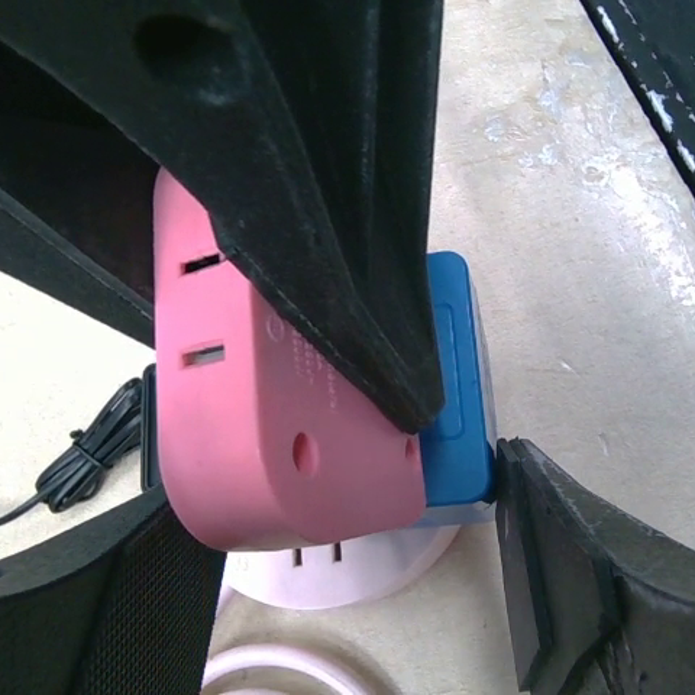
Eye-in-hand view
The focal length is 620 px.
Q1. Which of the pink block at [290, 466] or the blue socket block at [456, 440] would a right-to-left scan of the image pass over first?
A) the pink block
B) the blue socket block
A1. B

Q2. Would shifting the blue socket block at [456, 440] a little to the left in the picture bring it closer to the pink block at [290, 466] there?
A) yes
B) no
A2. A

